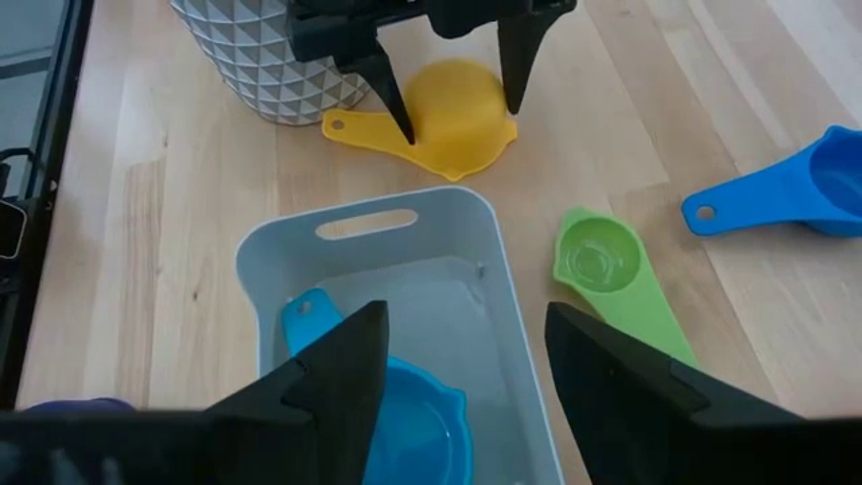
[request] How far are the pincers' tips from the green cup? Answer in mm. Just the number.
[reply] 195
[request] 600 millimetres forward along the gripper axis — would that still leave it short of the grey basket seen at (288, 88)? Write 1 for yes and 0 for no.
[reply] 0
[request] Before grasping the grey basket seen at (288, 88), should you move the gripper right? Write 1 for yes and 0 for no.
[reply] 0
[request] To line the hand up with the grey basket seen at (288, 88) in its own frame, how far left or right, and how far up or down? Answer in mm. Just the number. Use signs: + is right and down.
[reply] (-118, -52)
